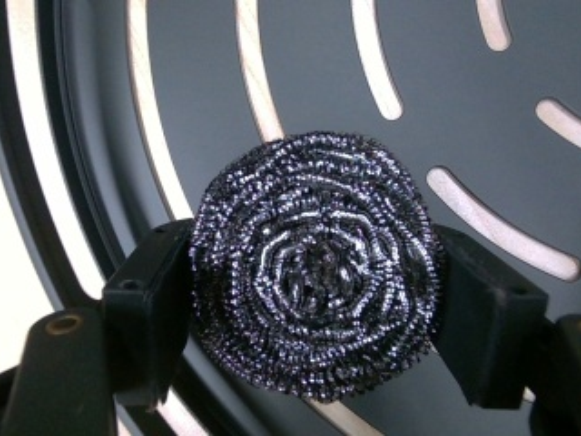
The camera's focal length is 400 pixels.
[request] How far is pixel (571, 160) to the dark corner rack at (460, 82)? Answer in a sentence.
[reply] They're about 4.3 centimetres apart.
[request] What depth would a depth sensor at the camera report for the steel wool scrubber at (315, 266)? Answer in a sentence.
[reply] The depth is 6.9 centimetres.
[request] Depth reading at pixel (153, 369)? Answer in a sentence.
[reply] I'd estimate 6.6 centimetres.
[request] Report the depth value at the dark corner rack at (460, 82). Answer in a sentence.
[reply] Its depth is about 13.5 centimetres.
